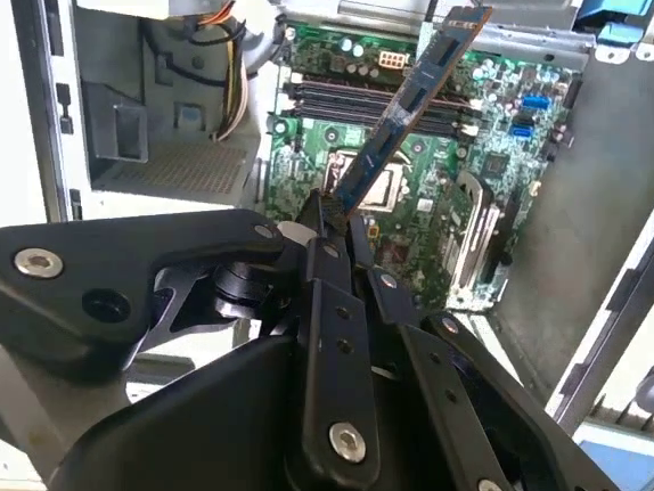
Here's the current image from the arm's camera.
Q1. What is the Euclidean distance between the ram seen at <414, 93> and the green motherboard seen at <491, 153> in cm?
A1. Best guess: 26.8 centimeters.

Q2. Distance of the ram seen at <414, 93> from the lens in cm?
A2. 15.0 centimeters.

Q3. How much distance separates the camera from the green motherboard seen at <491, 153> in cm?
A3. Approximately 39.1 centimeters.

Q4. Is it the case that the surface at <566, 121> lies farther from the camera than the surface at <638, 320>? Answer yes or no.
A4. yes

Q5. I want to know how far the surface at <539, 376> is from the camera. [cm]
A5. Close to 38.6 centimeters.

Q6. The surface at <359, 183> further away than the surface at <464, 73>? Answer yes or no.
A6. no

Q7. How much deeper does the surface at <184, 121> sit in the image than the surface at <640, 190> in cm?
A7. Roughly 8.1 centimeters farther from the camera.

